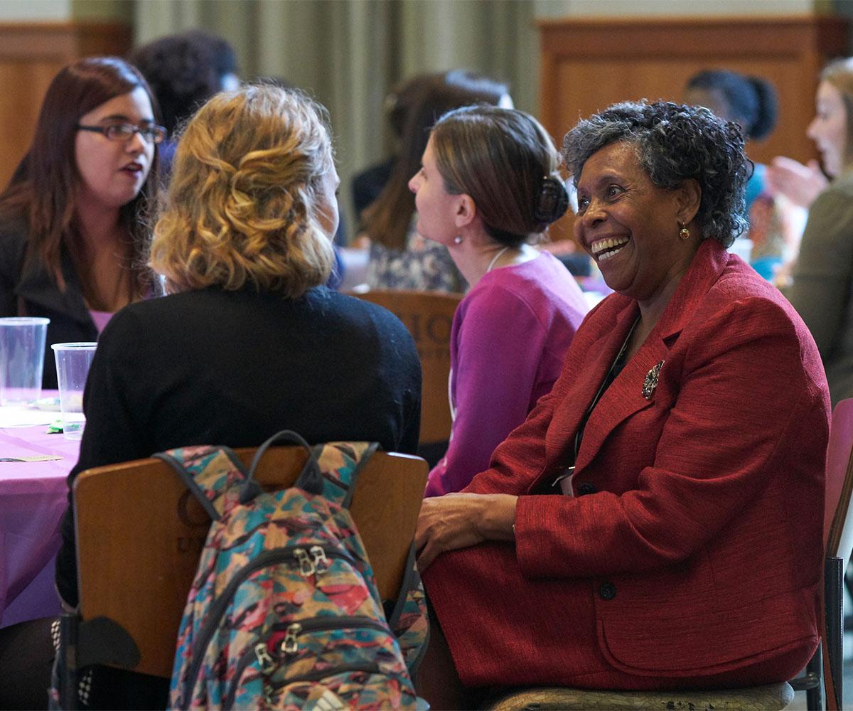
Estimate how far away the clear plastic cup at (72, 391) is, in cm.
429.3
